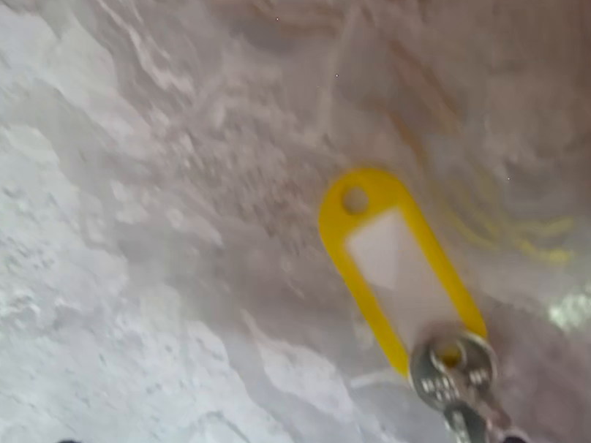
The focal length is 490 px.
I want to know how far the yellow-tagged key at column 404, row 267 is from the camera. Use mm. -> 111 mm.
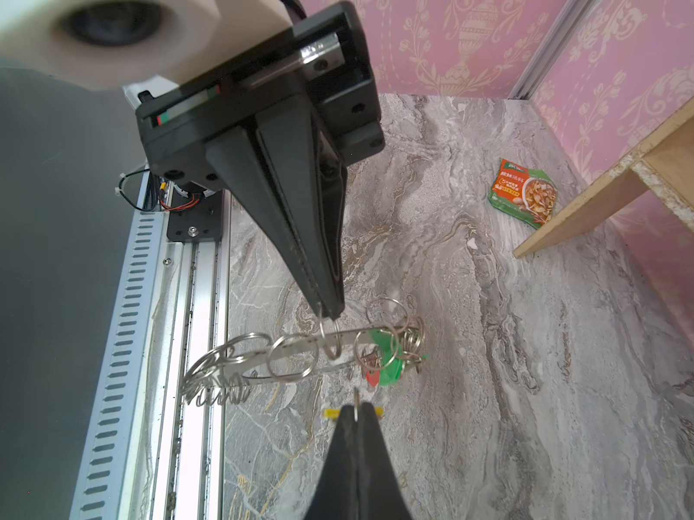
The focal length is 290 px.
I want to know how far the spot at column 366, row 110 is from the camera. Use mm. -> 140 mm.
